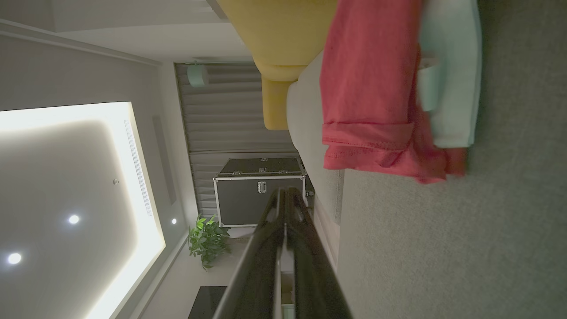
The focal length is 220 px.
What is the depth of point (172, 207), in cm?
378.2
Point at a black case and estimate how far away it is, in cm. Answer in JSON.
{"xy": [250, 177], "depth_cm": 274.8}
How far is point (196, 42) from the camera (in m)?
2.094
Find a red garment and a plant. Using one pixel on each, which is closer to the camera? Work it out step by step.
Red garment: at (377, 130), depth ≈ 14.0 cm
Plant: at (207, 236), depth ≈ 332.8 cm
Compare the depths: 14.0 < 332.8
Closer: red garment
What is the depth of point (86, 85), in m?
2.083
